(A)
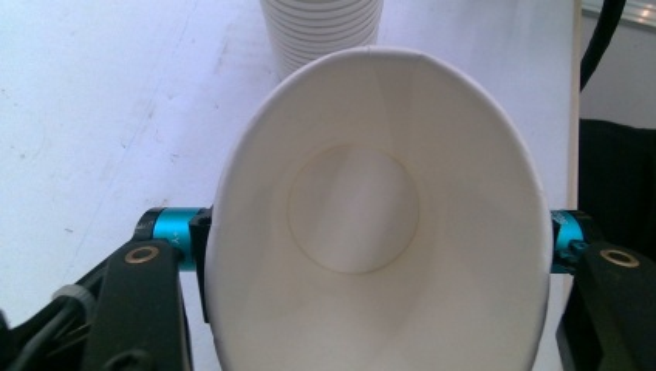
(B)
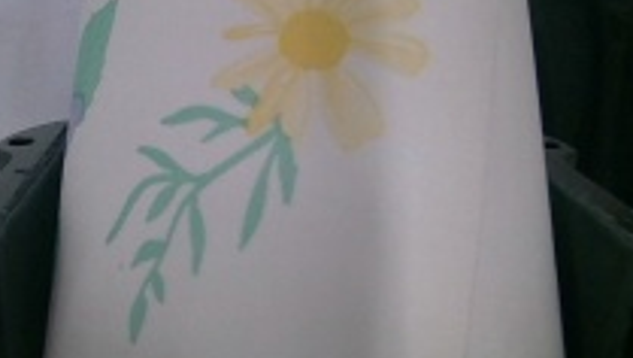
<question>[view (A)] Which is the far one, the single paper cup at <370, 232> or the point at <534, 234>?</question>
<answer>The single paper cup at <370, 232></answer>
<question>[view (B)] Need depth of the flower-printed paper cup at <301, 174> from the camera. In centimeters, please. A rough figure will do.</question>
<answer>7 centimeters</answer>
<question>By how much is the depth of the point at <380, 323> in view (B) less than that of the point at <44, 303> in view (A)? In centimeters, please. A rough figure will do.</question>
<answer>14 centimeters</answer>
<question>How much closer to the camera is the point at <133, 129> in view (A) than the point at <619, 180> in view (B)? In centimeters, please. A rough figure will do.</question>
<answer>17 centimeters</answer>
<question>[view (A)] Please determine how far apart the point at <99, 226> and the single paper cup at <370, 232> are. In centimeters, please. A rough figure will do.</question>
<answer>19 centimeters</answer>
